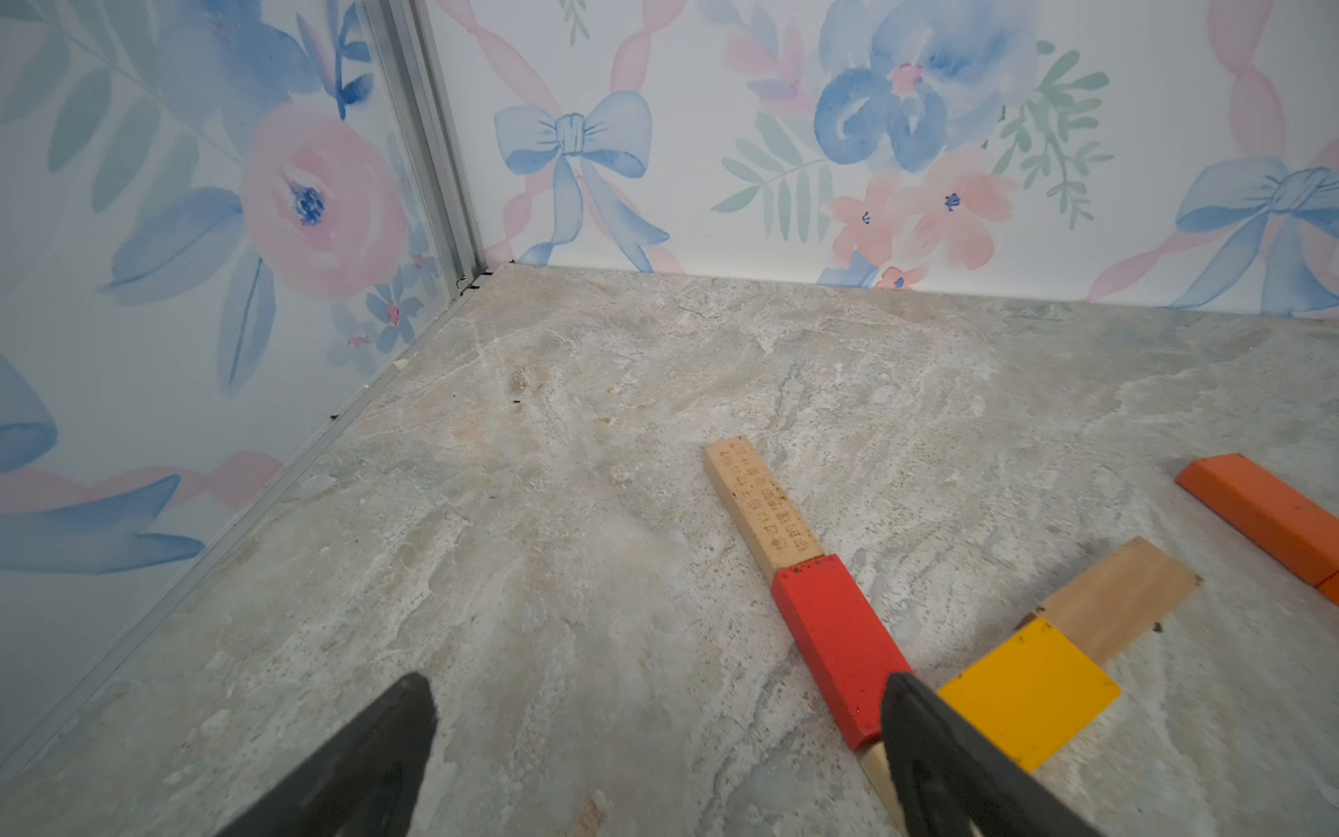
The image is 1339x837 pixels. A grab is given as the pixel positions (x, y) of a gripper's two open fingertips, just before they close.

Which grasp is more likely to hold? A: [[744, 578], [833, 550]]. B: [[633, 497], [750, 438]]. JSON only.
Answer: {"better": "A", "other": "off_balance"}

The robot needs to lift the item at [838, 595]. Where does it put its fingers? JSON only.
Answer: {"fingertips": [[743, 594], [848, 558]]}

